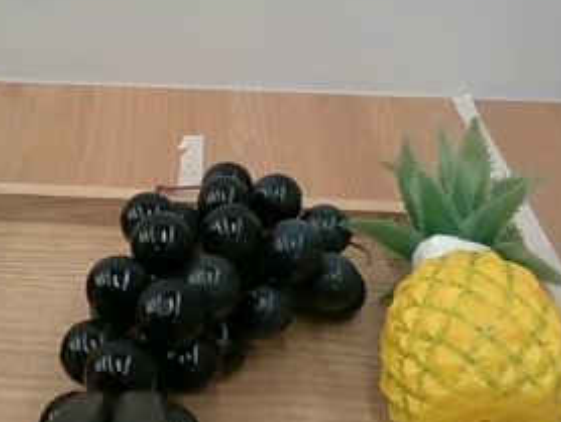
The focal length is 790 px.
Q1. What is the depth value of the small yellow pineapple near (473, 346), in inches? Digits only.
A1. 8.9

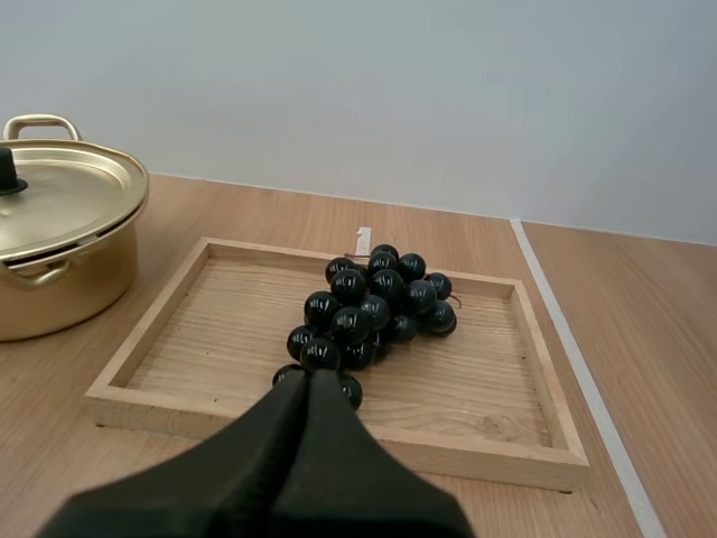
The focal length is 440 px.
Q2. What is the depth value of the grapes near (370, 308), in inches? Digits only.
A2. 9.6

